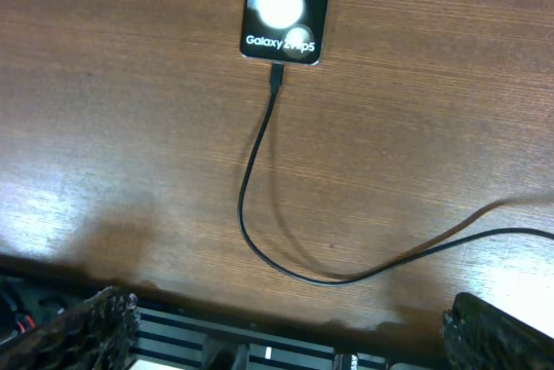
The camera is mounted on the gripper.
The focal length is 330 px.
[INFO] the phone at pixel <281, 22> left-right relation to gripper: left
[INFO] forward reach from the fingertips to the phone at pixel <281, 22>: 24.4 centimeters
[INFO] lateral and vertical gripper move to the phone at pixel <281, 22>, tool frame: left 1.2 centimeters / up 7.9 centimeters
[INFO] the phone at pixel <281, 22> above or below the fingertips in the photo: above
